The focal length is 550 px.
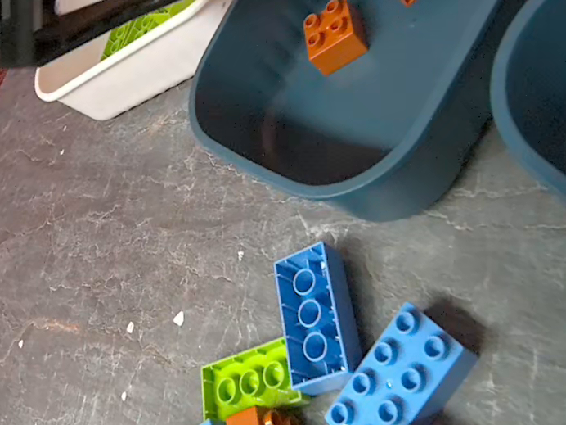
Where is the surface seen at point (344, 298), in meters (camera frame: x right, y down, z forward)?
(0.029, 0.040, 0.287)

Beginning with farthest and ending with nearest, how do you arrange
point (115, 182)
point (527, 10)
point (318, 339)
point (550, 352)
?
point (115, 182) > point (318, 339) > point (550, 352) > point (527, 10)

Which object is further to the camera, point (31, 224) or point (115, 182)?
point (31, 224)

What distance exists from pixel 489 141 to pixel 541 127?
0.164 feet

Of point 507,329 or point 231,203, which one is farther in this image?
point 231,203

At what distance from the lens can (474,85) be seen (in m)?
0.250

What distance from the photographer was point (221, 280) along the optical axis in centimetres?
35.5

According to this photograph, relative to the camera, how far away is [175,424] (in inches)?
13.18

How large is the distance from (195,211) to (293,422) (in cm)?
16.1

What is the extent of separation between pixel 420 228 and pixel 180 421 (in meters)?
0.176

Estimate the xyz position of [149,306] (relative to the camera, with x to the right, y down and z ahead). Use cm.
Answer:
(-9.7, 6.2, 38.5)

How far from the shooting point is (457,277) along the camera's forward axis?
27.1 cm

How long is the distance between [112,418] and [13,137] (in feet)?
1.296

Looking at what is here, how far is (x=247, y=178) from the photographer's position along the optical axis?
0.373 meters

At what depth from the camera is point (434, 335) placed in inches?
9.77

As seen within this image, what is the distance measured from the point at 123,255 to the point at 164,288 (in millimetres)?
63

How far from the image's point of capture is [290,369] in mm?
276

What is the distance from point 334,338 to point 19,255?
0.375 m

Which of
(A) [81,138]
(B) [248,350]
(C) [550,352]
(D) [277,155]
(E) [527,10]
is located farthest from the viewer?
(A) [81,138]

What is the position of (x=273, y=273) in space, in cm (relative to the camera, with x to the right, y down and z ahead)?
(-0.8, 3.4, 33.3)

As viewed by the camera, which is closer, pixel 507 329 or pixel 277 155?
pixel 507 329

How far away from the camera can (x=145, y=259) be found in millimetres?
404

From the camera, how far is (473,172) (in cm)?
28.4
